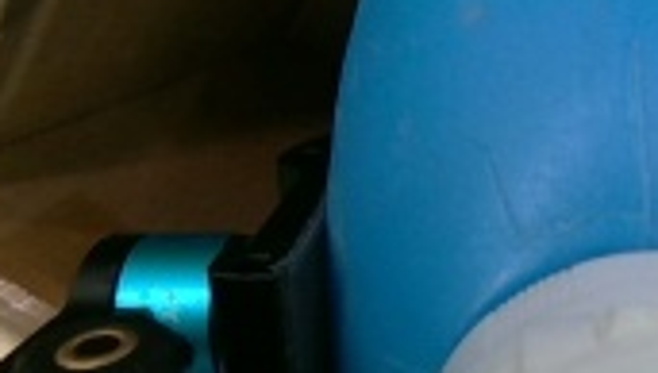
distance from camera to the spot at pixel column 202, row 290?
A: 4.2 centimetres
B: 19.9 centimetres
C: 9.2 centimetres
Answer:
C
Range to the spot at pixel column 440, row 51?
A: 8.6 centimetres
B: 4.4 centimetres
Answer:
A
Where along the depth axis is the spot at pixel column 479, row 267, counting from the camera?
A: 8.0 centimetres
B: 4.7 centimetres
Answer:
A
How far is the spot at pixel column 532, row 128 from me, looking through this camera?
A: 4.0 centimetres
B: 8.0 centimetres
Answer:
B
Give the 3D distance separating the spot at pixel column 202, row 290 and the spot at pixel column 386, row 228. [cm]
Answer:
2.0 centimetres.
